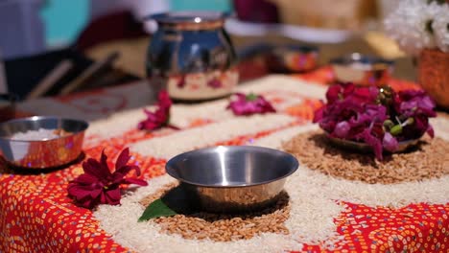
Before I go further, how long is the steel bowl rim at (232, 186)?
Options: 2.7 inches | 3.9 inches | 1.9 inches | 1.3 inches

3.9 inches

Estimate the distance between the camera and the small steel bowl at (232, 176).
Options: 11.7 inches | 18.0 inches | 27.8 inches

27.8 inches

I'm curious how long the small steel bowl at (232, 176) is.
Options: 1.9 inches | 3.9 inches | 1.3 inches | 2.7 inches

3.9 inches

